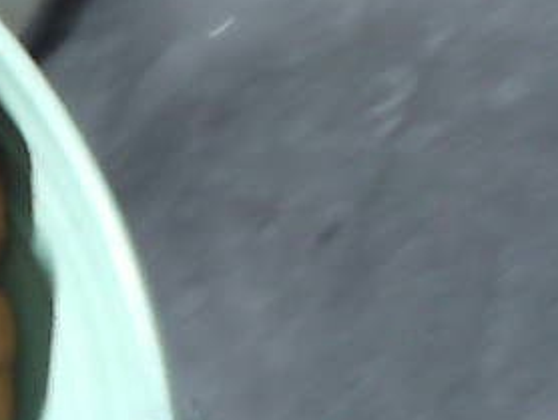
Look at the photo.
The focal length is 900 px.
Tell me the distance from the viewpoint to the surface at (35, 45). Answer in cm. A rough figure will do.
Approx. 38 centimeters.
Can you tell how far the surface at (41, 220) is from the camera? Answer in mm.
Approx. 160 millimeters.
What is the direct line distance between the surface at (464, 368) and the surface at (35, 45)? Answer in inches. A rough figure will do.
Approx. 9 inches.
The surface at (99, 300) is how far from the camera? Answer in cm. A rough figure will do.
Approx. 16 centimeters.
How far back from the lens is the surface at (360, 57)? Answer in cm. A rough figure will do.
Approx. 32 centimeters.
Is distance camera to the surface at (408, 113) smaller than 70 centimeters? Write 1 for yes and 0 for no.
1
